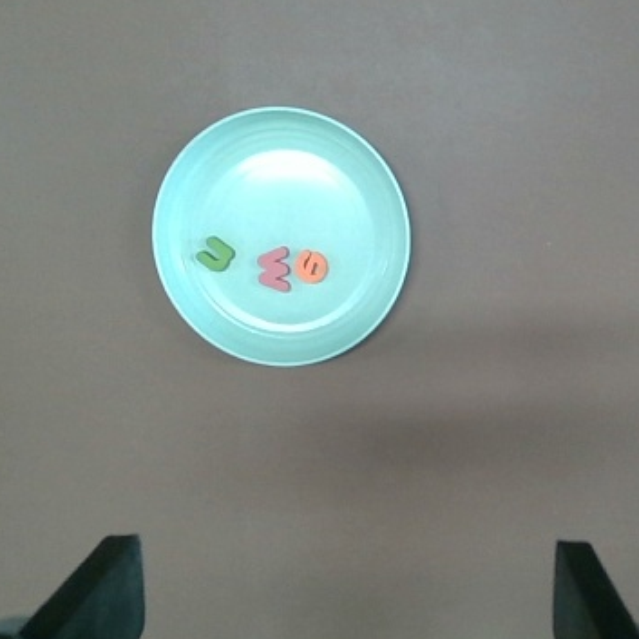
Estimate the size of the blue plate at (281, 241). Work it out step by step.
Real span: about 19.8 cm
Edges: (152, 236), (410, 236)
Span in the image = 410 - 152 = 258 px
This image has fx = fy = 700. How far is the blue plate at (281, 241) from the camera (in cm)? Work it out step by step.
Distance from the camera = focal length * real span / span in the image = 700 * 19.8 / 258 = 53.7 cm
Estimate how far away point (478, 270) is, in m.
0.559
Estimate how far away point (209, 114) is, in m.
0.547
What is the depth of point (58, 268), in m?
0.573
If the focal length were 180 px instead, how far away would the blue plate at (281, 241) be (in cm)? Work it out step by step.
Distance from the camera = focal length * real span / span in the image = 180 * 19.8 / 258 = 13.8 cm
